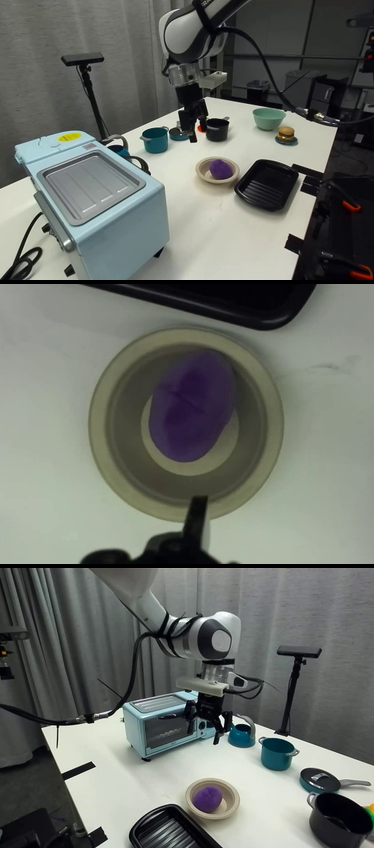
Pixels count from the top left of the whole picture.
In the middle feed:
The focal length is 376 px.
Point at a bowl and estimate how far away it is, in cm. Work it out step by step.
Pixel: (272, 430)
Edges: (89, 432), (283, 417)
Apparent span = √((283 - 89)² + (432 - 417)²) = 195 px
Physical span ≈ 15.7 cm
Depth = focal length · physical span / apparent span = 376 · 15.7 / 195 = 30.3 cm
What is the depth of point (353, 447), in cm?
35.3
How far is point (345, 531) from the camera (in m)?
0.361
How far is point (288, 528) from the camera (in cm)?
35.7
